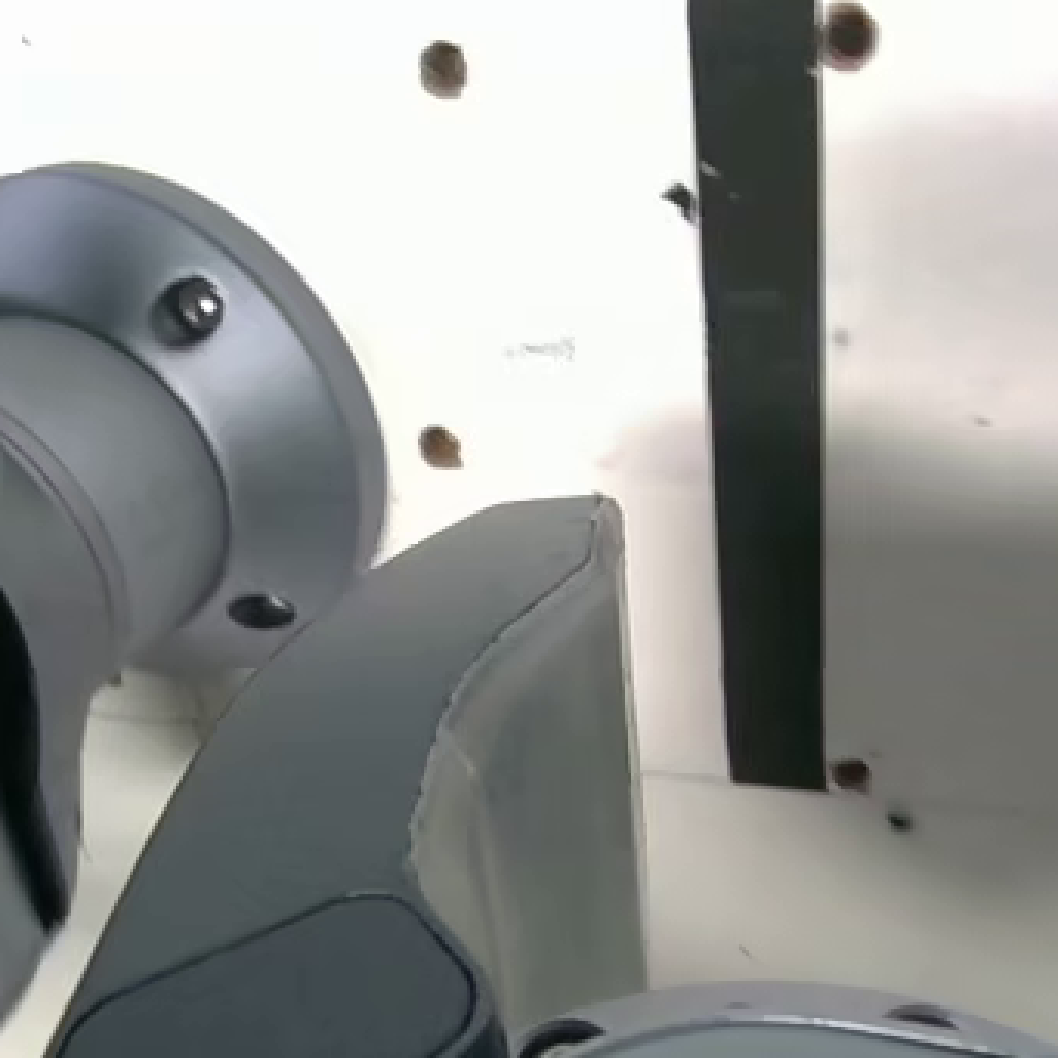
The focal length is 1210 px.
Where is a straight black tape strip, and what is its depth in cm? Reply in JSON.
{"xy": [759, 372], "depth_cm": 20.7}
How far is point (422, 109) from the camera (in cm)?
19.9
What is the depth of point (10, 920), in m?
0.18
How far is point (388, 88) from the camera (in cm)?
19.9
